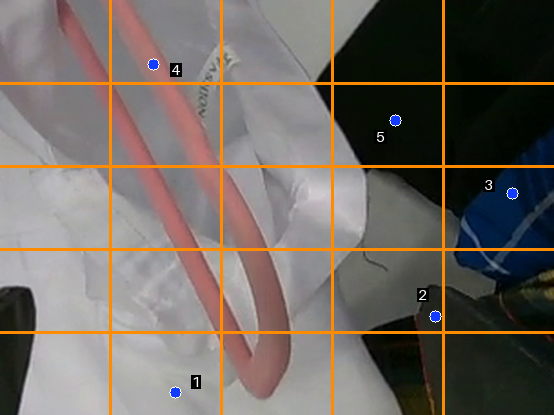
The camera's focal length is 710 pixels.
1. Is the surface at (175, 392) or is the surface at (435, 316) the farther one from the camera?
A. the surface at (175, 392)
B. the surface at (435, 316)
A
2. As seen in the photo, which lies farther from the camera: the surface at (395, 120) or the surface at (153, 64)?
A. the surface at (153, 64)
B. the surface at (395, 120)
B
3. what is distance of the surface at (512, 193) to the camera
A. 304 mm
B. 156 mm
A
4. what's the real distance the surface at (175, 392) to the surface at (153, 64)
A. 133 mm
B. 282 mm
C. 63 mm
B
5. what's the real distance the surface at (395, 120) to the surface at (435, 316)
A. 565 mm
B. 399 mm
B
